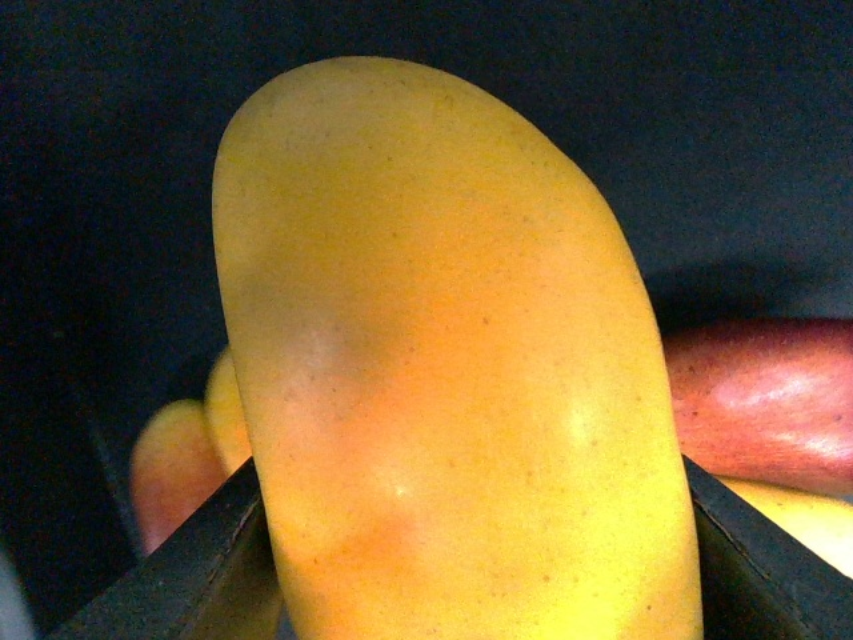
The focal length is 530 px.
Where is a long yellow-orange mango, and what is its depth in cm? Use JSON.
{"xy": [440, 360], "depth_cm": 6.2}
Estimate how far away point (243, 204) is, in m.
0.070
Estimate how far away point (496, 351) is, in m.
0.062
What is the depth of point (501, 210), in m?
0.066
